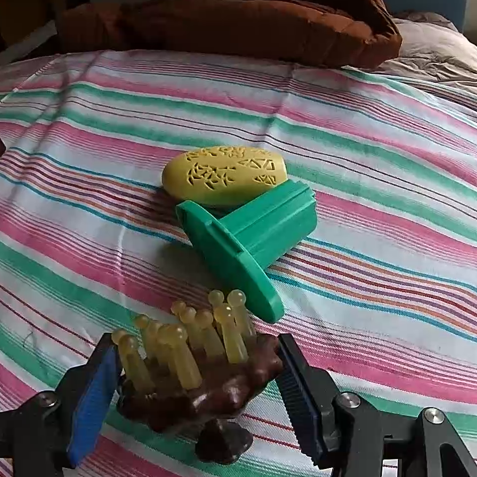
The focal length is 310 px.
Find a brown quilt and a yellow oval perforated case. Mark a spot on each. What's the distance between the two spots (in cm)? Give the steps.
Brown quilt: at (239, 17), depth ≈ 25.1 cm
Yellow oval perforated case: at (224, 175), depth ≈ 16.7 cm
Offset across the image ≈ 21.0 cm
Depth offset = 25.1 - 16.7 = 8.4 cm
Total distance = √(offset across the image² + depth offset²) = √(21.0² + 8.4²) = 22.6 cm
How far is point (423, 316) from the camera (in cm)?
13.5
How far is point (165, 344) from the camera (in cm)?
9.5
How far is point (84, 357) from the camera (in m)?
0.143
